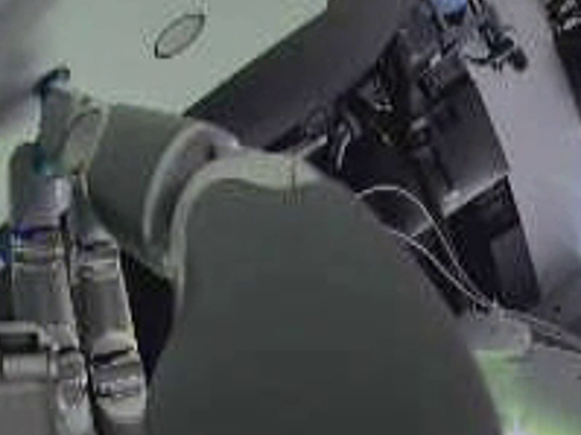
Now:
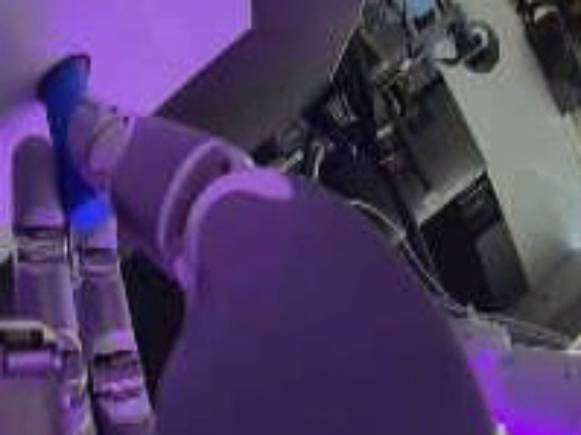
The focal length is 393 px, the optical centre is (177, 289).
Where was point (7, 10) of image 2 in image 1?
out of view
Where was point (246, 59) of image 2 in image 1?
[311, 40]
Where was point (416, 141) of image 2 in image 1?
[441, 137]
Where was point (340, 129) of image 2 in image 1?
[374, 117]
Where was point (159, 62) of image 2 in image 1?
[247, 32]
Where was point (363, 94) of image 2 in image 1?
[400, 85]
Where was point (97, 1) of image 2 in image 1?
out of view
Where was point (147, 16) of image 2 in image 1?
out of view
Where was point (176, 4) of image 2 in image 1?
out of view
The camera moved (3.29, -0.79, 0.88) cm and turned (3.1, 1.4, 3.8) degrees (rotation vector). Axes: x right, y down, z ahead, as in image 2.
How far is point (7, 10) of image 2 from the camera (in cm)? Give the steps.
In image 1: out of view, so can't triangulate
Depth by eye ≈ 8.9 cm
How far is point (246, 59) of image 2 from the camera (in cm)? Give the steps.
In image 1: (311, 40)
Lens distortion: too large to triangulate
Depth by eye ≈ 25.3 cm
